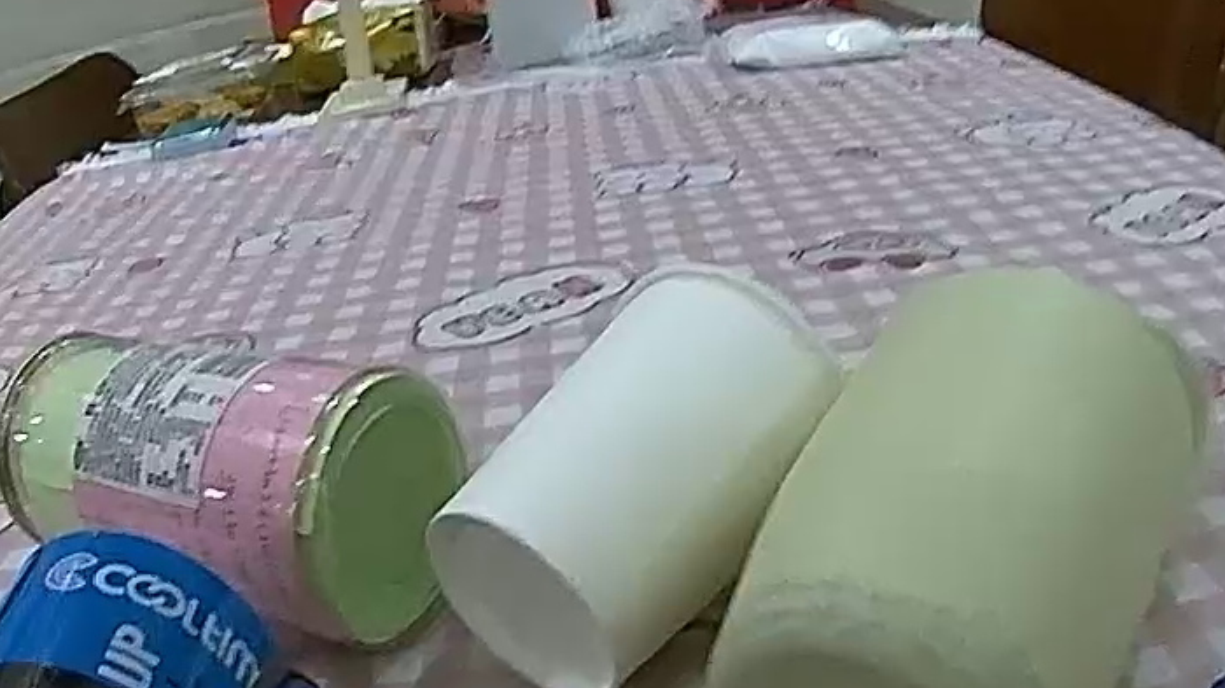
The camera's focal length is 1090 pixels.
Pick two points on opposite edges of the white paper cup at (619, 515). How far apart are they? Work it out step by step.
Physical span ≈ 10.7 cm
Edges: (497, 657), (795, 312)
Span in pixels = sqrt((795 - 497)^2 + (657 - 312)^2) = 456 px
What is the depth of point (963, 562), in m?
0.17
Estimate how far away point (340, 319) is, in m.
0.45
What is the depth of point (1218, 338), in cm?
37.1
